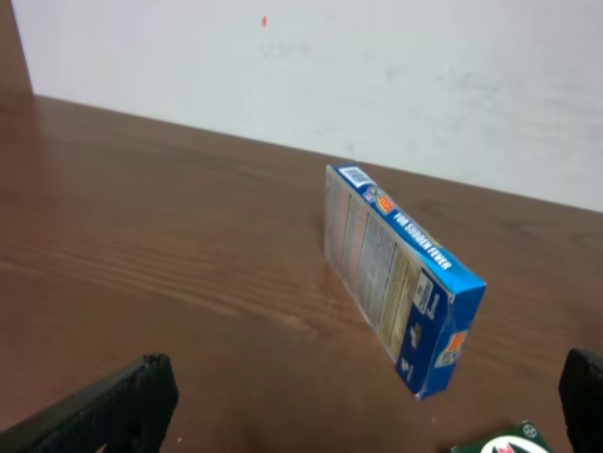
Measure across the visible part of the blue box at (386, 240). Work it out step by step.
Actual size ≈ 17.2 cm
Edges: (340, 165), (459, 356)
Apparent size = √((459 - 340)² + (356 - 165)²) = 225 px
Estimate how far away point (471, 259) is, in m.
0.447
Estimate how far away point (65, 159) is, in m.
0.480
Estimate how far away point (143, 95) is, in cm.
60.5
